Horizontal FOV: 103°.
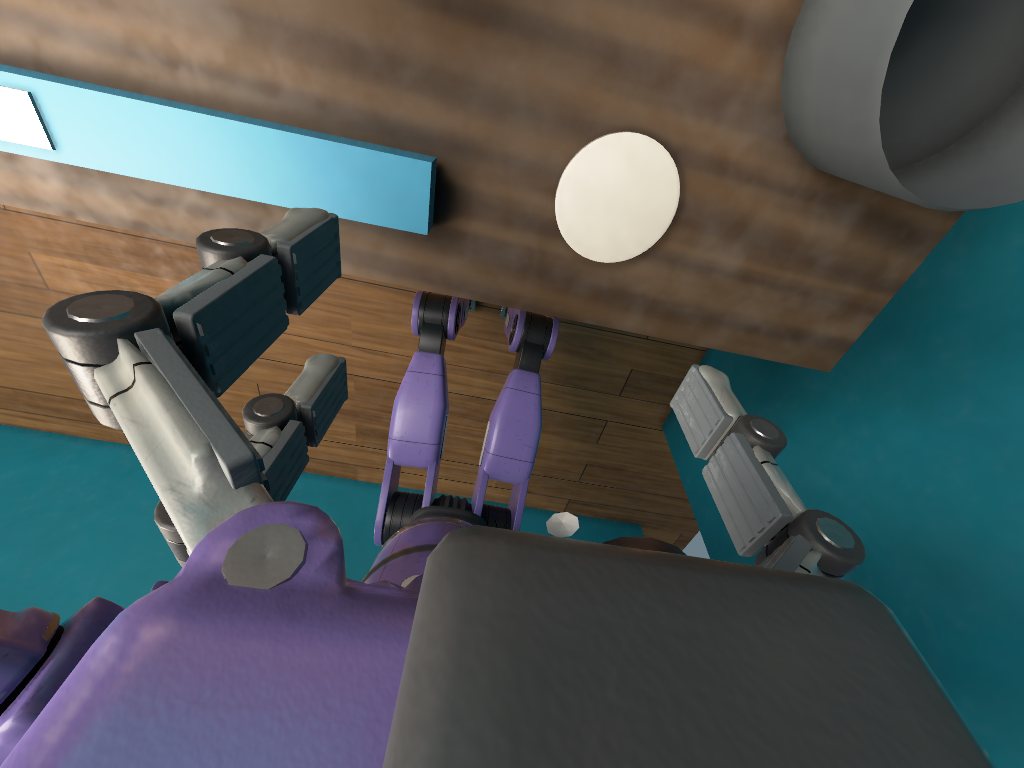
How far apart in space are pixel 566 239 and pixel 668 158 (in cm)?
10.6

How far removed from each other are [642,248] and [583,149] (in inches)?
4.14

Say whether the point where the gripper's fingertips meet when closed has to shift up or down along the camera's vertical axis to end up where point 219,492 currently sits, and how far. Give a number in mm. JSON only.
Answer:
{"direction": "down", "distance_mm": 26}

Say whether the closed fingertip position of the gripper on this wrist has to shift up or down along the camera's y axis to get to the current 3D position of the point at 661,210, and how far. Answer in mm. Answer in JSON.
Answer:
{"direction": "up", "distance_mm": 145}

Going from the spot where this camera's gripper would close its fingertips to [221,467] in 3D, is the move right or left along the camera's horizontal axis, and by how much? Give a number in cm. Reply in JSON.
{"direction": "left", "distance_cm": 4.1}

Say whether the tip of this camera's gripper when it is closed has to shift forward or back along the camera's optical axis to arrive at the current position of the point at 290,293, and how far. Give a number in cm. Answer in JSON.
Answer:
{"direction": "back", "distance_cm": 4.5}

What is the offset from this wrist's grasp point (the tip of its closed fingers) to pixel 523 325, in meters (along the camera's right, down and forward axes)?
(0.021, -0.106, 0.674)

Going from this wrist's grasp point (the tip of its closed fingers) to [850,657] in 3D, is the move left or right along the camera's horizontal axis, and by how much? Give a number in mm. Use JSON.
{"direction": "right", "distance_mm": 17}

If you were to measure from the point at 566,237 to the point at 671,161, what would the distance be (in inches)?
4.16

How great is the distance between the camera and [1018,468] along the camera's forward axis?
577 millimetres

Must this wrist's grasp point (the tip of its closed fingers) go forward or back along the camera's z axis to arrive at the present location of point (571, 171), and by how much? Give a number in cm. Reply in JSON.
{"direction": "forward", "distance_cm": 20.1}

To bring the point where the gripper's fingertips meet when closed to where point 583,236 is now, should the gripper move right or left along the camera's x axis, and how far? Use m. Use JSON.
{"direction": "right", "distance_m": 0.065}

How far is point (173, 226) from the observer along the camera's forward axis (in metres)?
0.402

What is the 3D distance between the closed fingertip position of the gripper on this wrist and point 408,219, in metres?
0.268

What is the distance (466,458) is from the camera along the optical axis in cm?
180.2

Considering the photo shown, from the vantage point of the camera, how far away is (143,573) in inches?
57.06

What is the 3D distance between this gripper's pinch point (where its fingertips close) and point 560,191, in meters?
0.267

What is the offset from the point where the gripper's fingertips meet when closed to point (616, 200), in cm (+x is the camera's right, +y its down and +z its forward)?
(9.1, -15.3, 21.3)

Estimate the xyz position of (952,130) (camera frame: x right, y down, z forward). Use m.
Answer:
(0.354, -0.204, 0.329)

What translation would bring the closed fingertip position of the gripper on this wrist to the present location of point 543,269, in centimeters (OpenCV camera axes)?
(2.9, -10.4, 26.1)
